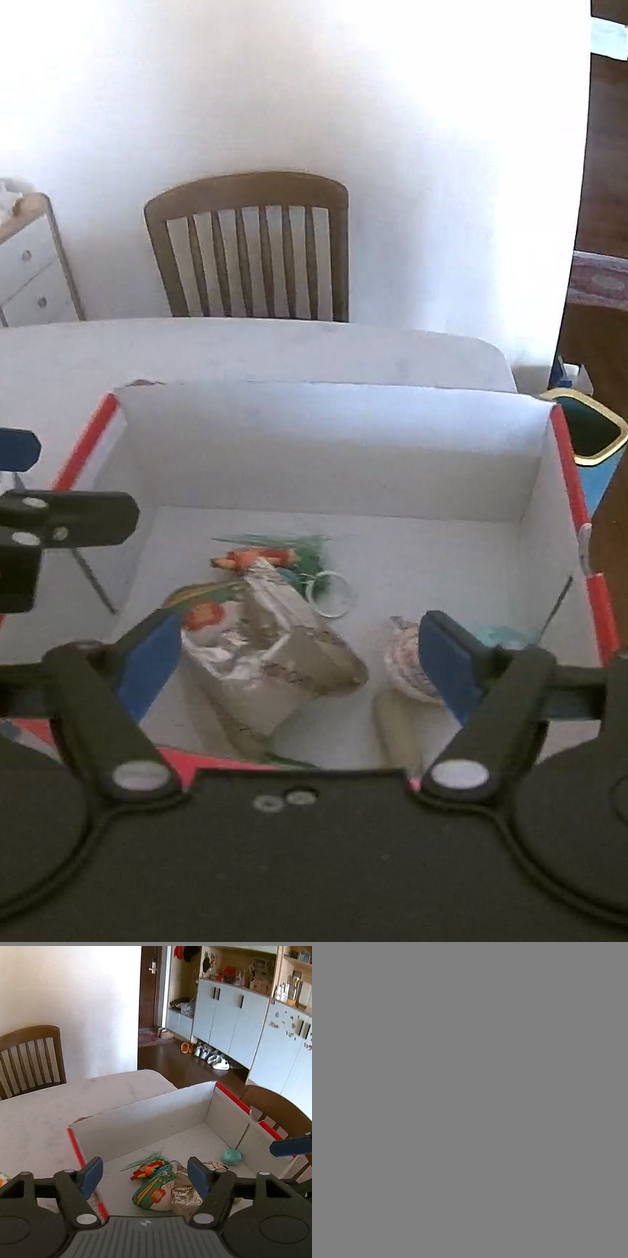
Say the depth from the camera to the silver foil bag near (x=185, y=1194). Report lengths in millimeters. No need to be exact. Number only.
246

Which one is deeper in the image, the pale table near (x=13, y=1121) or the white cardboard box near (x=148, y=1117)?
pale table

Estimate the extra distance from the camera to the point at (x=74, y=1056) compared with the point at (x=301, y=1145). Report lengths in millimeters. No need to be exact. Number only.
1005

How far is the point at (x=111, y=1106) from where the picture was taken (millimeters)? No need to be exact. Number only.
462

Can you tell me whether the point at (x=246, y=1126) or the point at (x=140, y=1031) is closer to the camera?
point at (x=246, y=1126)

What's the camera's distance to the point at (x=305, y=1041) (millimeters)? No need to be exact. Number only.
1285

